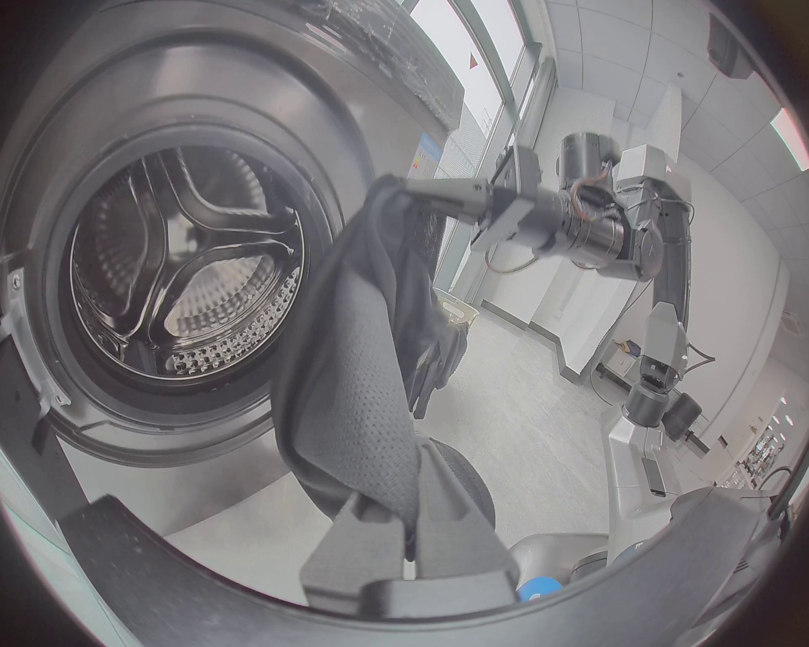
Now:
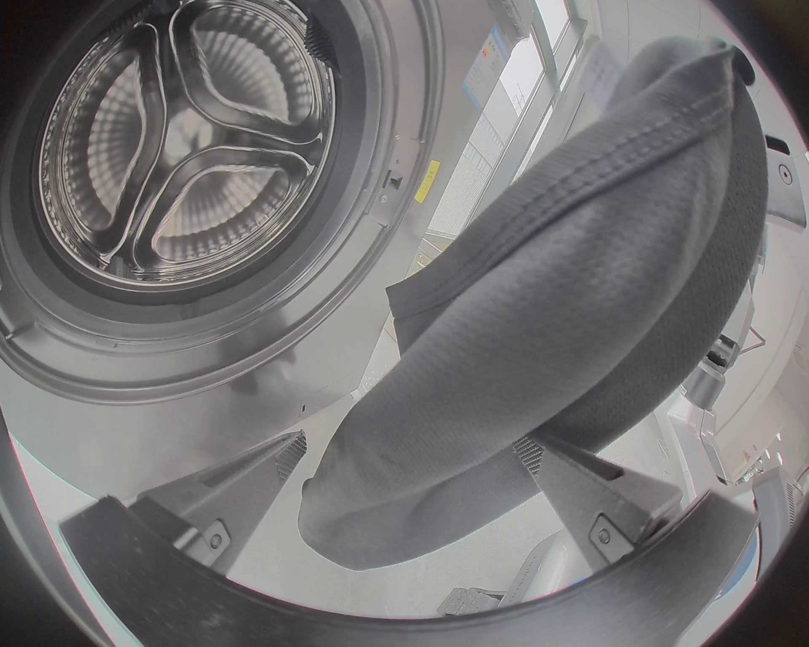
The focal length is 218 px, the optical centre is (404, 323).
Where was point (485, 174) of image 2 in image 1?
hidden
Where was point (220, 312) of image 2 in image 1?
[243, 398]
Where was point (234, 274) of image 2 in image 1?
[245, 364]
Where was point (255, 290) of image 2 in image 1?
[265, 380]
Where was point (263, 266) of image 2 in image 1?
[266, 357]
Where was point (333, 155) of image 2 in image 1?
[306, 274]
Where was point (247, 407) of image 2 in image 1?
[261, 456]
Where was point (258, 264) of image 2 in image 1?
[262, 355]
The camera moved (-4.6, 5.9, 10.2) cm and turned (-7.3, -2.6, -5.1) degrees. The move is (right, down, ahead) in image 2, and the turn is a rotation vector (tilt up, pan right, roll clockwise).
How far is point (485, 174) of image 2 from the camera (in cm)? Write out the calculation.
In image 1: hidden, so can't triangulate
Depth ≈ 140.8 cm
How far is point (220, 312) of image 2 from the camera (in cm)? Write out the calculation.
In image 1: (243, 398)
Lens distortion: too large to triangulate
Depth ≈ 16.3 cm
